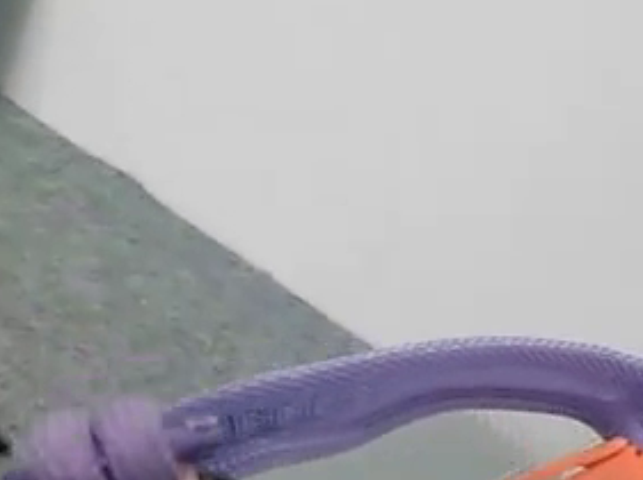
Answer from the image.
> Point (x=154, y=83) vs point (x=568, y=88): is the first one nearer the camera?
No
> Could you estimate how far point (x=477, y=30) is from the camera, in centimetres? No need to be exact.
53
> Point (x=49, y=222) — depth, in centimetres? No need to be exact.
55
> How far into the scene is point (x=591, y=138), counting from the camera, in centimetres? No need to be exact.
51
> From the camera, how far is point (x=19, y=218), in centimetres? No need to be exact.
54
